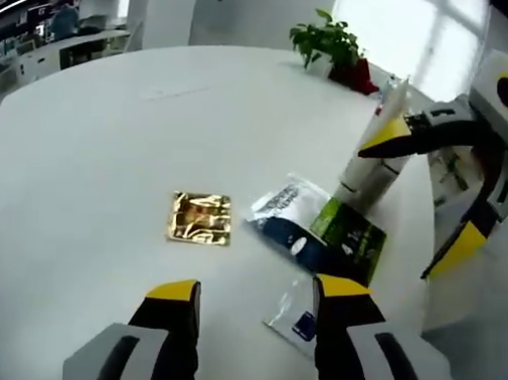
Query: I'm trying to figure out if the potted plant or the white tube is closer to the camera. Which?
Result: The white tube is closer to the camera.
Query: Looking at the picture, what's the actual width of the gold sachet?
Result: 6.2cm wide.
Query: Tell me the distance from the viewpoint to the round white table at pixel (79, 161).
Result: About 21.9cm from the camera.
